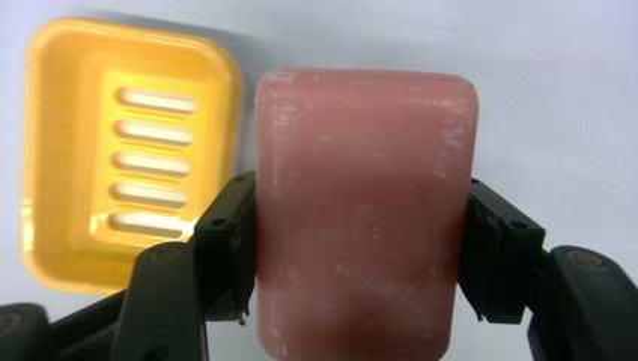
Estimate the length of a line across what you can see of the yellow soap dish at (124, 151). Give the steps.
Real span ≈ 9.5 cm
Opposite edges: (25, 153), (232, 164)
Span in pixels = √((232 - 25)² + (164 - 153)²) = 207 px
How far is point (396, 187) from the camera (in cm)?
7.0
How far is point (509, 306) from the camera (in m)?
0.066
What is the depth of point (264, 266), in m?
0.078
